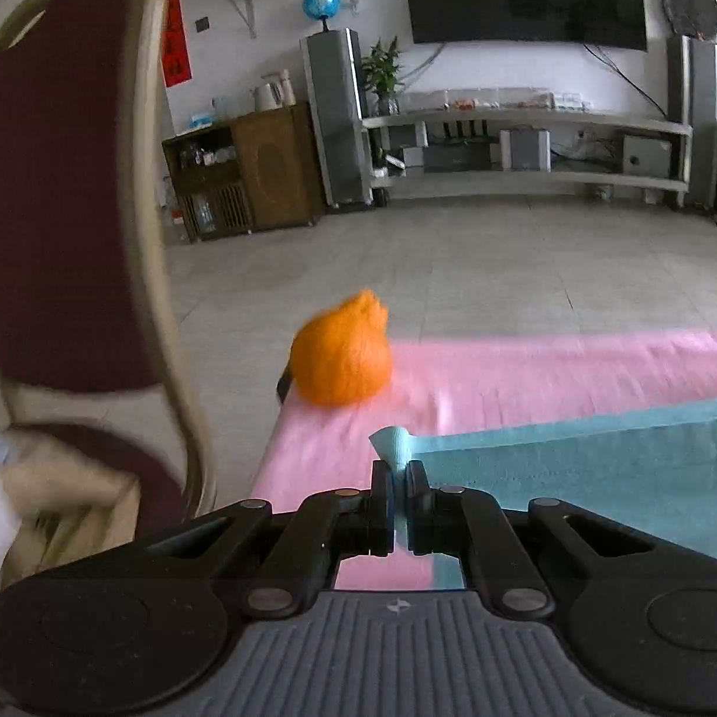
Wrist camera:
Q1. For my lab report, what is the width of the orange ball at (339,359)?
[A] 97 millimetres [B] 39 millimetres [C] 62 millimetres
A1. [A]

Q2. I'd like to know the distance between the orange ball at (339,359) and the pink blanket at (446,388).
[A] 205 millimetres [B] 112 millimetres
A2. [B]

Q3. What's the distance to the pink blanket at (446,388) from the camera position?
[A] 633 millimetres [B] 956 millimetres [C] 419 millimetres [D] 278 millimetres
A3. [C]

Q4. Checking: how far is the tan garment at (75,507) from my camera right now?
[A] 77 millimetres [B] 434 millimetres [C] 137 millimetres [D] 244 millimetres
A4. [D]

